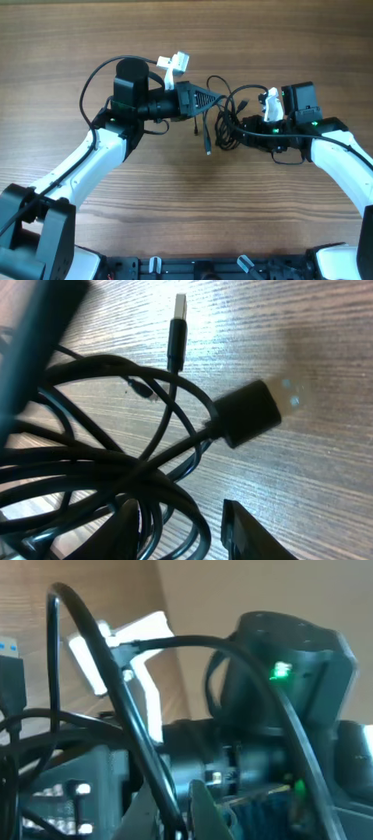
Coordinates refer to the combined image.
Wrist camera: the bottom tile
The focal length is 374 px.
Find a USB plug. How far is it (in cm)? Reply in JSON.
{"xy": [8, 673], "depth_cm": 19.3}
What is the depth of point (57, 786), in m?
0.172
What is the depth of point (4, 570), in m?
0.365
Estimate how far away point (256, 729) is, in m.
0.221
